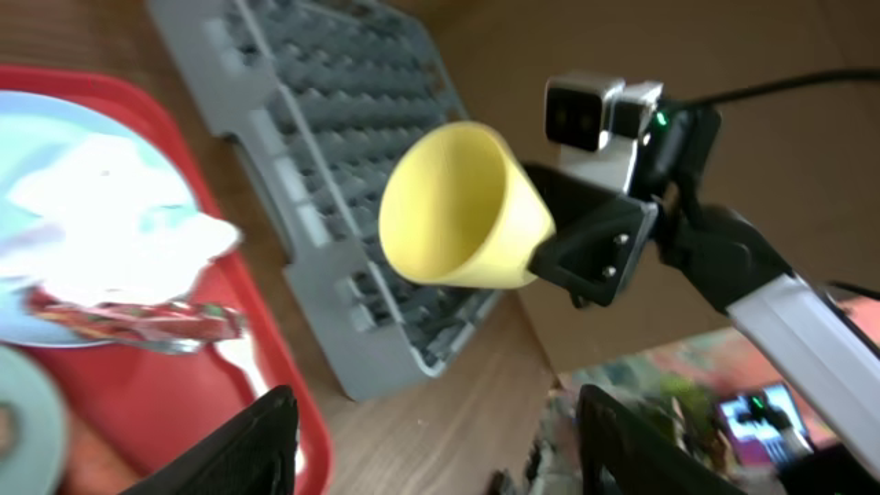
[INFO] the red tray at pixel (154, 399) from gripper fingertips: 318 mm.
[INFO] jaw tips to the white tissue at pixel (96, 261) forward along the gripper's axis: 185 mm.
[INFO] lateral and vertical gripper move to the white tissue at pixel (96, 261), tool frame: Left: 225 mm; down: 63 mm.
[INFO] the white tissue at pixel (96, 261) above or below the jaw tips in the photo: Above.
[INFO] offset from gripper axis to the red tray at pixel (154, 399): Left: 209 mm; down: 169 mm.
